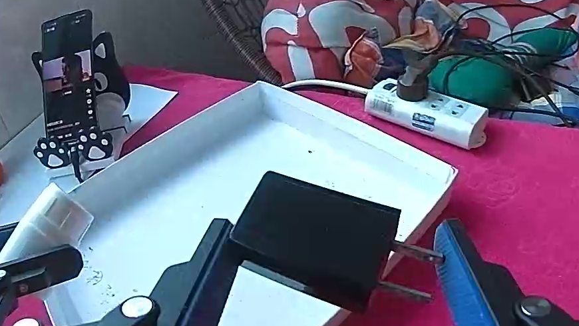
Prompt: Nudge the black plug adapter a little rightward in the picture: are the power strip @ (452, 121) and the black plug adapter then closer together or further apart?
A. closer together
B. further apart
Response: A

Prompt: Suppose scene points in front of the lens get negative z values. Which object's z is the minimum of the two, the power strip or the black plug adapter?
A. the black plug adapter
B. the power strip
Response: B

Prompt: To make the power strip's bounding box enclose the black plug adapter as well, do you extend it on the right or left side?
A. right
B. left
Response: B

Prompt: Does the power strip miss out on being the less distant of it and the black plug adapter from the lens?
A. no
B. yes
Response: B

